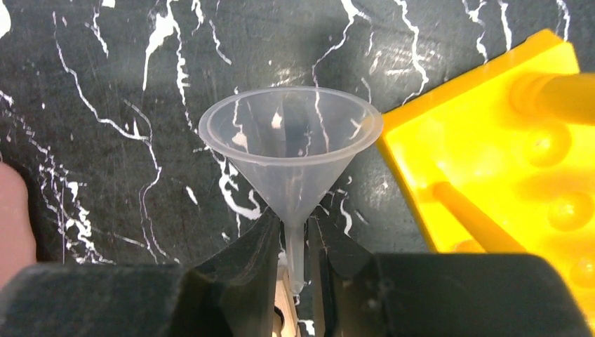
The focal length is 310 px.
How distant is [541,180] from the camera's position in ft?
0.399

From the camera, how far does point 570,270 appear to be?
13.2 cm

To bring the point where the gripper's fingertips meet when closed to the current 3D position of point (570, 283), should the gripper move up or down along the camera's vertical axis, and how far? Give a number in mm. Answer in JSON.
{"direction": "down", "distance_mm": 32}

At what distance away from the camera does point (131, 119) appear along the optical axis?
14.8 cm

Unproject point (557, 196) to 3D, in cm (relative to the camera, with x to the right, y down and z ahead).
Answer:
(10.6, 1.0, 12.3)

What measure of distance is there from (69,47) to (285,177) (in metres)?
0.123

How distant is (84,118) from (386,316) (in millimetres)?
172

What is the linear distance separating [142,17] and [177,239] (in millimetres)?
111

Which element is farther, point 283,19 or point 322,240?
point 283,19

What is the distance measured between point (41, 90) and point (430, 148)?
18.5cm

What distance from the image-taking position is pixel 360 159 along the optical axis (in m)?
0.143

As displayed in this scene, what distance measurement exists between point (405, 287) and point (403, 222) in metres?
0.126

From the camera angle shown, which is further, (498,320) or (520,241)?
(520,241)

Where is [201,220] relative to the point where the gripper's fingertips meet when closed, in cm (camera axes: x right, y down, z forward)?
(-4.4, 0.9, 1.2)

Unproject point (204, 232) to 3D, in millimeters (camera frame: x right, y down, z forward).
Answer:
(-50, 33, 164)

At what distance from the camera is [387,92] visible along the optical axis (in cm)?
13.3

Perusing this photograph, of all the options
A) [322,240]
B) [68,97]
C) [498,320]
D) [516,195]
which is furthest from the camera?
[68,97]

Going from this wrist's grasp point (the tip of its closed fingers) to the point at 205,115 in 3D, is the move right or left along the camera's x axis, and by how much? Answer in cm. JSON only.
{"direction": "left", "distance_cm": 3.4}

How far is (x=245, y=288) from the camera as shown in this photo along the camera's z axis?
49 millimetres

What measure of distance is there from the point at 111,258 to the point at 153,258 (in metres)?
0.026

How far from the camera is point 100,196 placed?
0.164 m

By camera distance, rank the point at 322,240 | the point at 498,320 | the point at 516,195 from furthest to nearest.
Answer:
the point at 516,195 → the point at 322,240 → the point at 498,320

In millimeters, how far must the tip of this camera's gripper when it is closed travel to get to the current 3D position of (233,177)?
29

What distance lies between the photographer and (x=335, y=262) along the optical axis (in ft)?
0.250

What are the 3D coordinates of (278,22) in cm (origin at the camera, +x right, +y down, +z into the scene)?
(-0.8, -6.3, 12.9)

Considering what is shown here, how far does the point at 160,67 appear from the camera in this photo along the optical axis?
14.0 centimetres

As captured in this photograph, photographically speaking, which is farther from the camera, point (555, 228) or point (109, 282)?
point (555, 228)
